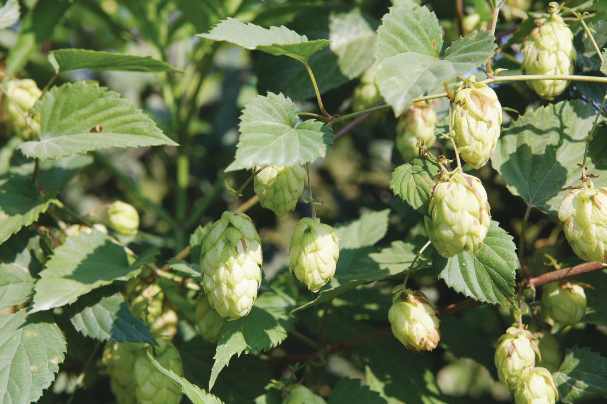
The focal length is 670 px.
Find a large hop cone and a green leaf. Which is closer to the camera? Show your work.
Large hop cone: pixel (232, 265), depth ≈ 23.7 cm
Green leaf: pixel (83, 119), depth ≈ 30.3 cm
Depths: 23.7 < 30.3
Closer: large hop cone
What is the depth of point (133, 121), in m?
0.294
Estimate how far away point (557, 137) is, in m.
0.285
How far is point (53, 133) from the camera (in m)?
0.303
